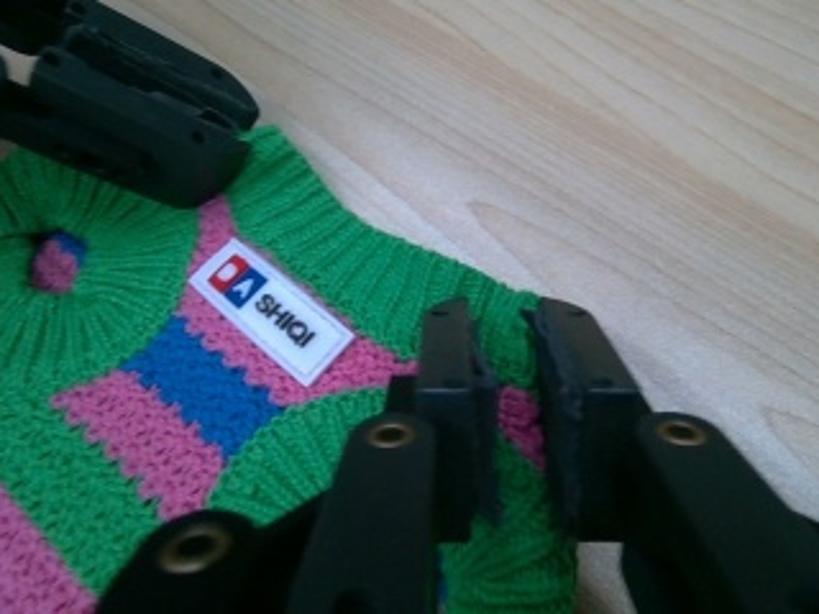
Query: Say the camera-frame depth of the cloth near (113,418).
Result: 9.5 centimetres
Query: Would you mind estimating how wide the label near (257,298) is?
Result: 1.2 centimetres
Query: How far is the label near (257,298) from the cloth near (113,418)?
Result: 3.1 centimetres
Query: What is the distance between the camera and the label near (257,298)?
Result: 10.2 centimetres
